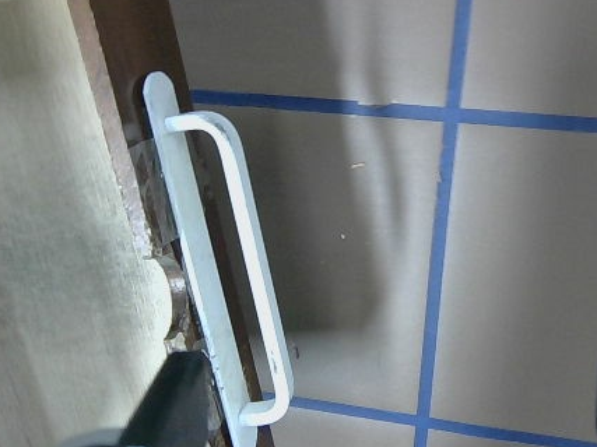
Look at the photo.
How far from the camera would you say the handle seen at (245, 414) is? 13 inches from the camera.
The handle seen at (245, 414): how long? Probably 6 inches.
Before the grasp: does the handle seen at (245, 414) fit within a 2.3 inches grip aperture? yes
